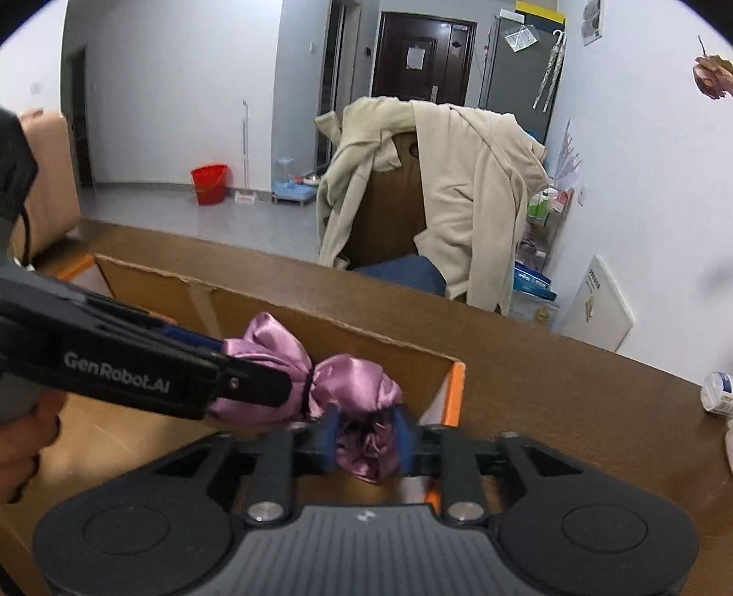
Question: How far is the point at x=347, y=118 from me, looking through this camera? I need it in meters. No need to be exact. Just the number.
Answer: 0.75

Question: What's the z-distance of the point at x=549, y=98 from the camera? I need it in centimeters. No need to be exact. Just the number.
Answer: 181

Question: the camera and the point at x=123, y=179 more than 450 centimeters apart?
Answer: No

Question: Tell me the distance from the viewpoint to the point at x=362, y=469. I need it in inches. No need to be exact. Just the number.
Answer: 6

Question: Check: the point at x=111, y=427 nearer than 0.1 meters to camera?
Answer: No

